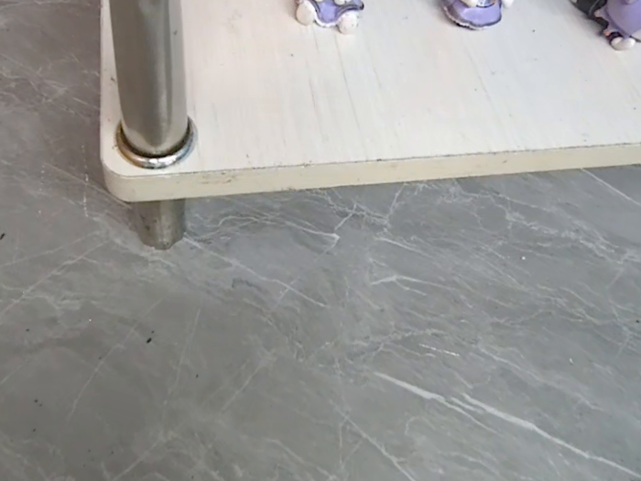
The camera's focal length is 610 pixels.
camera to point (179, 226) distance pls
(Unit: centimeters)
Depth: 28.7cm.
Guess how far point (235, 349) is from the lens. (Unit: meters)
Approximately 0.276m.
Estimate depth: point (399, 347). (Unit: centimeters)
Approximately 28.9cm.
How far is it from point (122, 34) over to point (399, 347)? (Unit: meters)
They're about 0.175m apart.
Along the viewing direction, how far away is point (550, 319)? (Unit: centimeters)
It's 30.9cm away.
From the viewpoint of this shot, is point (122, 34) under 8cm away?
no
